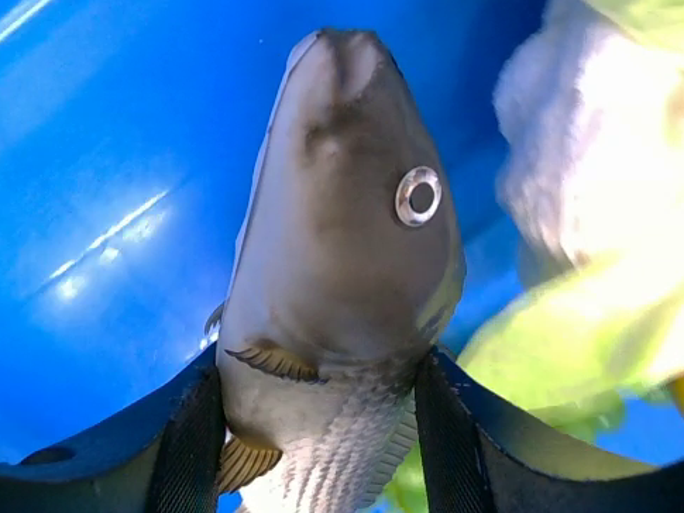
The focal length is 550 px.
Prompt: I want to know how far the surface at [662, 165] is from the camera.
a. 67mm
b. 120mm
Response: b.

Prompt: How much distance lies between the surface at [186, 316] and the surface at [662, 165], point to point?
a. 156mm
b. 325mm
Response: a.

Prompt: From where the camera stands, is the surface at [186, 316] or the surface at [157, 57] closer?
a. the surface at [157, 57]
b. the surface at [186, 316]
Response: a.

